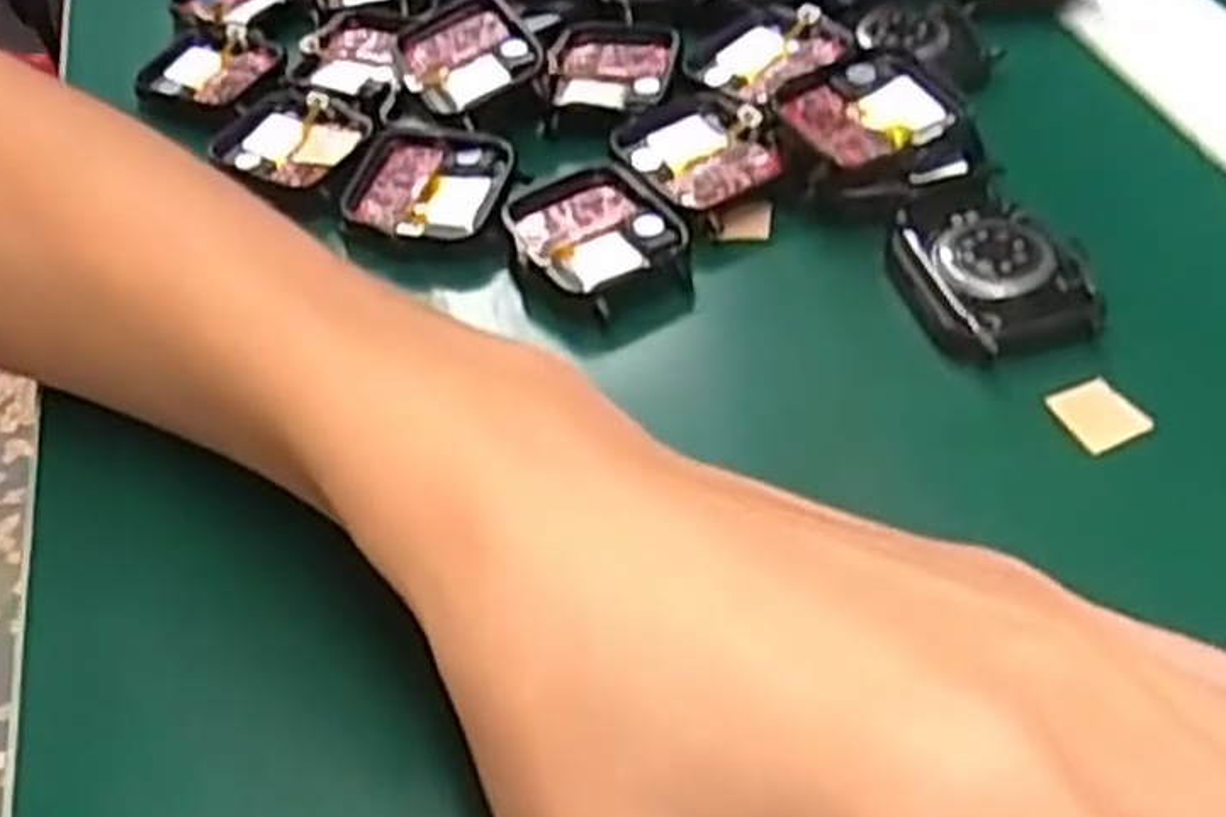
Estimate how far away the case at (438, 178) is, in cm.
33.7
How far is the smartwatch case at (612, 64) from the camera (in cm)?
36.4
